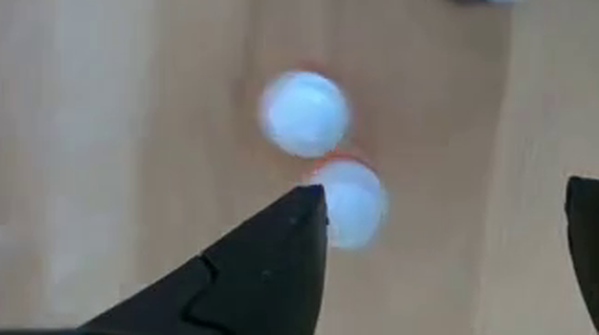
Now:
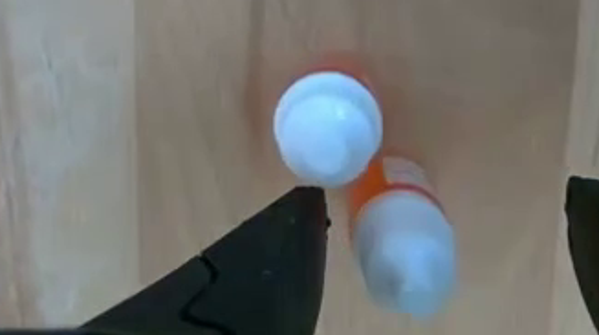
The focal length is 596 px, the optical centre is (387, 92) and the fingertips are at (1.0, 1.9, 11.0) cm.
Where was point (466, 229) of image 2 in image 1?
[405, 205]
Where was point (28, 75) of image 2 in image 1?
[59, 63]
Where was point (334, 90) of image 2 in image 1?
[312, 85]
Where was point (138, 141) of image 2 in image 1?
[146, 120]
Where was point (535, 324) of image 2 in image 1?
[464, 297]
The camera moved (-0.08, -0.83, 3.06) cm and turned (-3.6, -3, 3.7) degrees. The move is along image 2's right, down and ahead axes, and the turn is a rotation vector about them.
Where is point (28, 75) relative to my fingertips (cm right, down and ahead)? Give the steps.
In image 1: (59, 63)
Lens distortion: small
With the camera's turn undone = (59, 63) rotated by (3.6, 3, -3.7) degrees = (95, 46)
Shift in x = 95 − 28 = 67 px
Pixels from centre = 95 − 387 = -292 px
Depth = (focal length × move right − pixels from centre × move ahead) ÷ shift = (596 × (-0.08) − (-292) × 3.06) ÷ 67 = (-47.68 − (-893.52)) ÷ 67 = 845.84 ÷ 67 = 12.6 cm
Right of the camera = (x − centre x) × depth ÷ focal length = (28 − 387) × 12.6 ÷ 596 = -7.6 cm
Down from the camera = (y − centre y) × depth ÷ focal length = (75 − 92) × 12.6 ÷ 596 = -0.4 cm
Offset = (right, down, depth) − fingertips = (-7.6, -0.4, 12.6) − (1.0, 1.9, 11.0) = (-8.6, -2.3, 1.6) cm
Between the fingers? no
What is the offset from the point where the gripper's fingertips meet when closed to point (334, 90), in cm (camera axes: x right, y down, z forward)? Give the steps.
In image 1: (312, 85)
Lens distortion: small
With the camera's turn undone = (312, 85) rotated by (3.6, 3, -3.7) degrees = (342, 51)
Shift in y = 51 − 90 = -39 px
Pixels from centre = 51 − 92 = -41 px
Depth = (focal length × move down − pixels from centre × move ahead) ÷ shift = (596 × (-0.83) − (-41) × 3.06) ÷ (-39) = (-494.68 − (-125.46)) ÷ (-39) = -369.22 ÷ (-39) = 9.5 cm
Right of the camera = (x − centre x) × depth ÷ focal length = (334 − 387) × 9.5 ÷ 596 = -0.8 cm
Down from the camera = (y − centre y) × depth ÷ focal length = (90 − 92) × 9.5 ÷ 596 = 0.0 cm
Offset = (right, down, depth) − fingertips = (-0.8, 0.0, 9.5) − (1.0, 1.9, 11.0) = (-1.8, -1.9, -1.5) cm
Between the fingers? no
